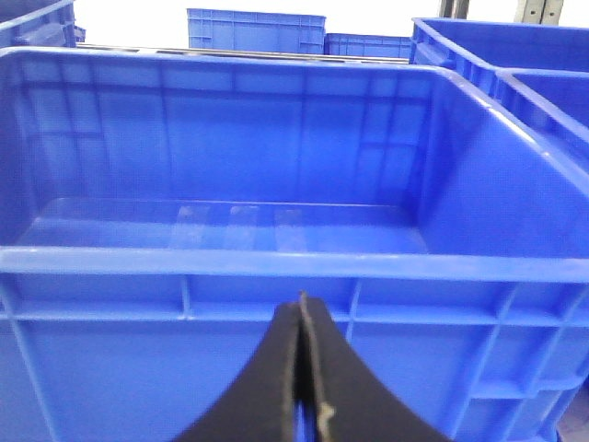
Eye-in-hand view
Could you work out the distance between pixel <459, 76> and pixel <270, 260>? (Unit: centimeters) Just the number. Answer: 32
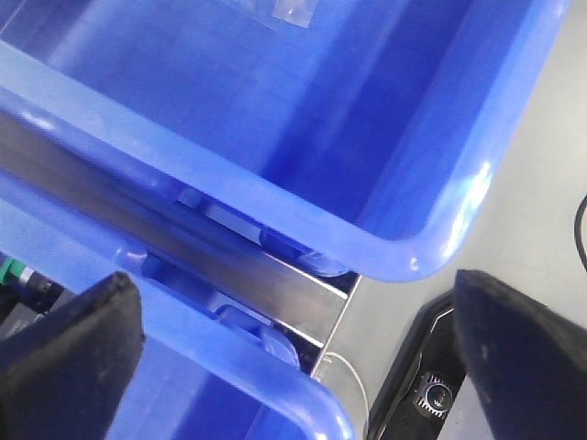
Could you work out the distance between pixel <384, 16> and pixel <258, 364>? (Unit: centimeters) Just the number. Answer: 30
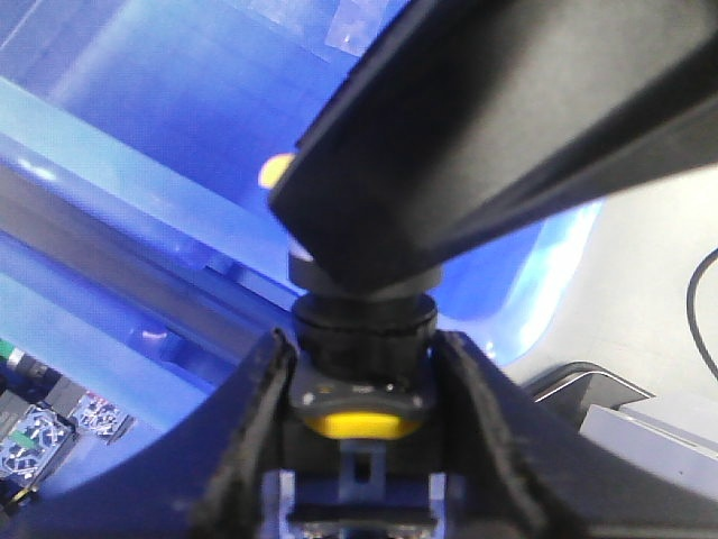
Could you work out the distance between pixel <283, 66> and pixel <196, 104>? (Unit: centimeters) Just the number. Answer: 6
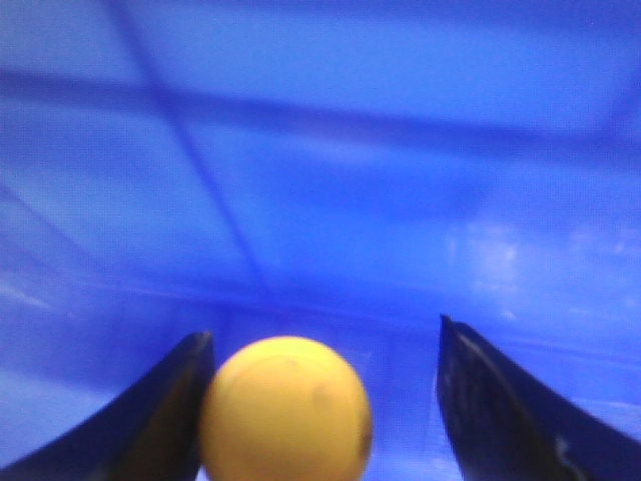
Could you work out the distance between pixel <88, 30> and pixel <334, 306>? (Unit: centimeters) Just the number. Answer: 12
